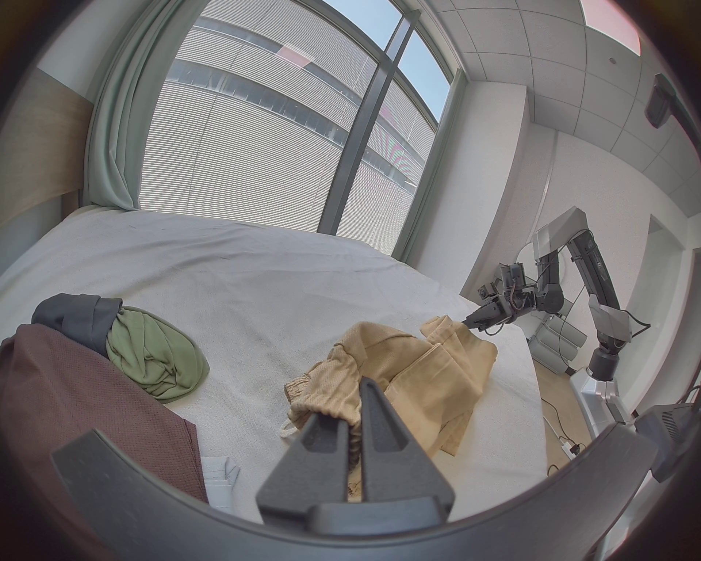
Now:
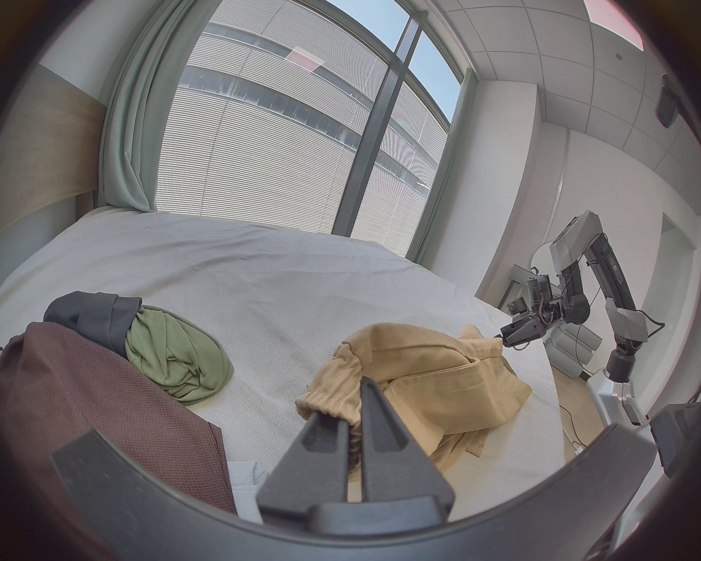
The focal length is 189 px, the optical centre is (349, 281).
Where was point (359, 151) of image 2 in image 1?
[345, 148]
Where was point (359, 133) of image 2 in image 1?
[347, 130]
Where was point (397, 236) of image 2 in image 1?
[383, 234]
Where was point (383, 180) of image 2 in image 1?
[371, 178]
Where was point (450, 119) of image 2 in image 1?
[438, 119]
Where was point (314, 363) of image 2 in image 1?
[288, 362]
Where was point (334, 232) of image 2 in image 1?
[319, 231]
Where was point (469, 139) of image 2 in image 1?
[457, 139]
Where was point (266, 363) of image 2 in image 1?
[241, 362]
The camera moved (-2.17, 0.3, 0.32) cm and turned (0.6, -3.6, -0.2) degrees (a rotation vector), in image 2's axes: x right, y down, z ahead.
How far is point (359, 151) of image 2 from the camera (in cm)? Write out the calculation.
Same point in image 1: (345, 148)
Lens distortion: too large to triangulate
Depth: about 133.8 cm
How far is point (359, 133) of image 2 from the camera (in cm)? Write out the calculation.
Same point in image 1: (347, 130)
Lens distortion: too large to triangulate
Depth: about 127.5 cm
